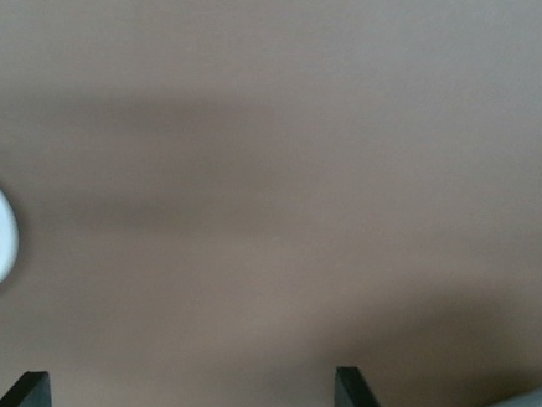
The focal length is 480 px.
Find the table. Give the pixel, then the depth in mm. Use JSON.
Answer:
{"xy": [235, 81], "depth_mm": 411}

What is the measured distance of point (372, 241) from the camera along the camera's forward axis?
45.5 cm

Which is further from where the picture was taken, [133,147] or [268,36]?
[133,147]

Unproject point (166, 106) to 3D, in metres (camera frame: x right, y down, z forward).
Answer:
(-0.092, -0.086, 0.417)

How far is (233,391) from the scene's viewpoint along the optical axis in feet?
1.667

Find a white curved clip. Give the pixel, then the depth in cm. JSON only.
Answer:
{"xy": [3, 237], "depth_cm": 44.5}

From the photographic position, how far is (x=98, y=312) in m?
0.481

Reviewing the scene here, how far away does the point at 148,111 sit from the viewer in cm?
41.8

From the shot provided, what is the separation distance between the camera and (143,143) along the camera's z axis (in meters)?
0.427

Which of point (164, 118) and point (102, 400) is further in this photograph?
point (102, 400)

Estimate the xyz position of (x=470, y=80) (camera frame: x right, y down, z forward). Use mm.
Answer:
(164, -102, 411)

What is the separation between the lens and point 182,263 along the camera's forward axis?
46.3 centimetres

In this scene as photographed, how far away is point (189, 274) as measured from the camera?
0.467m

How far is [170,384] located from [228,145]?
10.47 inches

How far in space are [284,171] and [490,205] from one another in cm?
18.4

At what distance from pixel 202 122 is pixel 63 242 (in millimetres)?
185

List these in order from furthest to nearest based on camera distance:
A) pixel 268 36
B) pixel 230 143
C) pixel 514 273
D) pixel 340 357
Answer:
pixel 340 357
pixel 514 273
pixel 230 143
pixel 268 36

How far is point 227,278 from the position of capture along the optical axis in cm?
46.8

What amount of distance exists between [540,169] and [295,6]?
0.825ft
